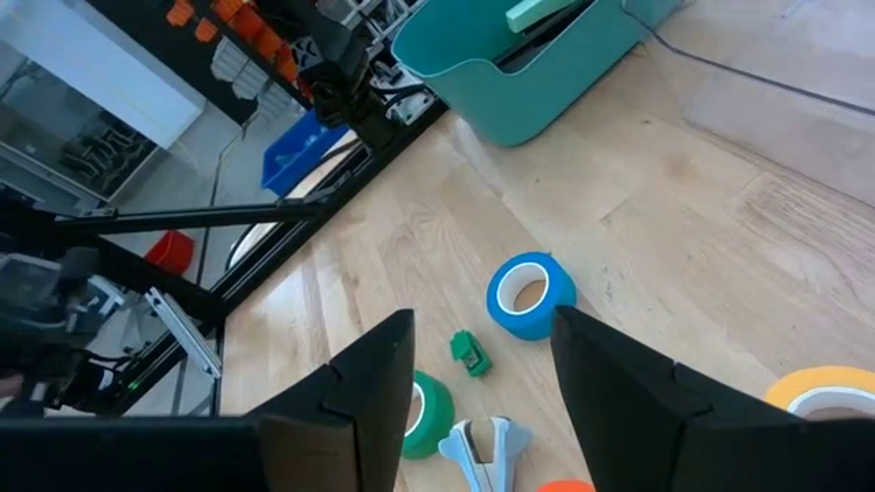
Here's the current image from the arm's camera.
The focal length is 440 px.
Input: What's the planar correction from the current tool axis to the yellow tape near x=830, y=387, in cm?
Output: To center the yellow tape near x=830, y=387 on the tool axis, the gripper moves 16.2 centimeters to the right and 7.0 centimeters down.
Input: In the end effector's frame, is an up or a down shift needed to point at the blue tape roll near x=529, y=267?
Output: To aim directly at the blue tape roll near x=529, y=267, the end effector must shift, in its own frame, down.
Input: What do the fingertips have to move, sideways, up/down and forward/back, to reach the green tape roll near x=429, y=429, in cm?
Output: It needs 1.8 centimeters to the left, 17.5 centimeters down and 15.4 centimeters forward.
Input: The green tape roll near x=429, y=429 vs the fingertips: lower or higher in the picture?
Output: The green tape roll near x=429, y=429 is lower in the picture.
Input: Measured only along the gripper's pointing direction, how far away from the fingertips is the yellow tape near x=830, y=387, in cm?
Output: About 6.5 centimeters along the axis.
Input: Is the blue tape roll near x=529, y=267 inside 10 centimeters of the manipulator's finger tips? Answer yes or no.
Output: No
